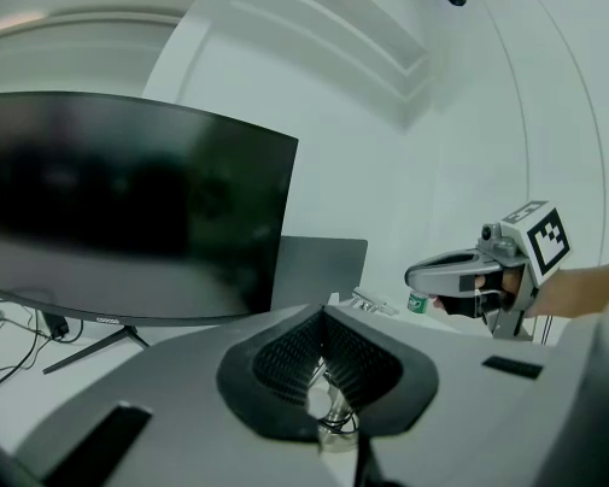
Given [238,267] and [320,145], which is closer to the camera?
[238,267]

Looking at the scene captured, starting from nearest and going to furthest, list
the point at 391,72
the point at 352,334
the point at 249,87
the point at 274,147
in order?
the point at 352,334
the point at 274,147
the point at 249,87
the point at 391,72

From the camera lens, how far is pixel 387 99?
0.612 meters

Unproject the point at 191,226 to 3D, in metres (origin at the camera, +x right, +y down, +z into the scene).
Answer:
(-0.176, -0.024, 0.260)

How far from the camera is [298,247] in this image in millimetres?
529

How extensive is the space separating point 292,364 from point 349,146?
0.673 metres

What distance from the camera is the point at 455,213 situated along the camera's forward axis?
1.921 ft

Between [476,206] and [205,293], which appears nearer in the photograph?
[205,293]

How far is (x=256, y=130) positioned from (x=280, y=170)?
7.7 cm

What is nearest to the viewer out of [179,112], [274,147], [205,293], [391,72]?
[179,112]

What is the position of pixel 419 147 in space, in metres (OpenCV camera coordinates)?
(0.522, -0.432, 0.664)

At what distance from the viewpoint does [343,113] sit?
54.4 cm

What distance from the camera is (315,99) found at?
0.489 metres

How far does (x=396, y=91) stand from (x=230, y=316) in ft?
3.525

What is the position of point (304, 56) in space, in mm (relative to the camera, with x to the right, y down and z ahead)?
(-16, -622, 424)

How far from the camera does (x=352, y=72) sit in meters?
0.510

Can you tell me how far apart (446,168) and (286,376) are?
0.872 metres

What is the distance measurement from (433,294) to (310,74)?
695 mm

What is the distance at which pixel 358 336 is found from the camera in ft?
0.254

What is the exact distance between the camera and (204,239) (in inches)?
10.88

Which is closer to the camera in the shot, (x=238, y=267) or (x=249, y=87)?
(x=238, y=267)

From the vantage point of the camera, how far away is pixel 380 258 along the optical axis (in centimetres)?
81.0

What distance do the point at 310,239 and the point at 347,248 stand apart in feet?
0.507
